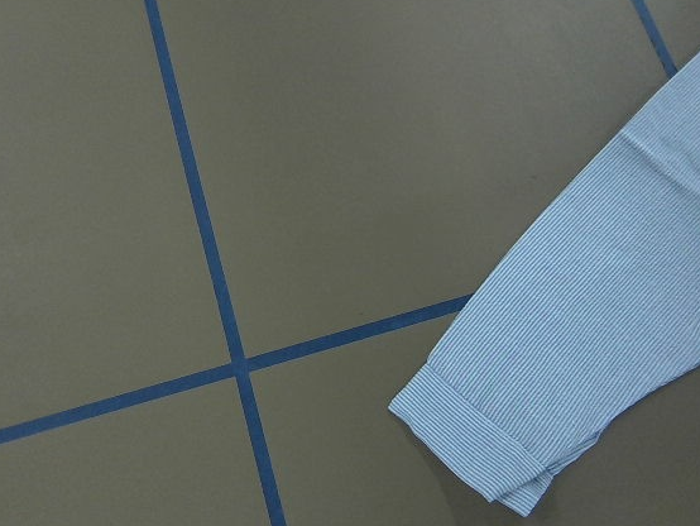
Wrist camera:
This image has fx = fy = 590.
The camera is separated from point (551,51) by 50 cm.
The depth at point (422,209) is 46 cm.
Measured from the camera, point (202,24) is 50 cm away.
From the lens, point (313,28) is about 50 cm away.
The distance from the camera to point (641,420) is 43 cm.
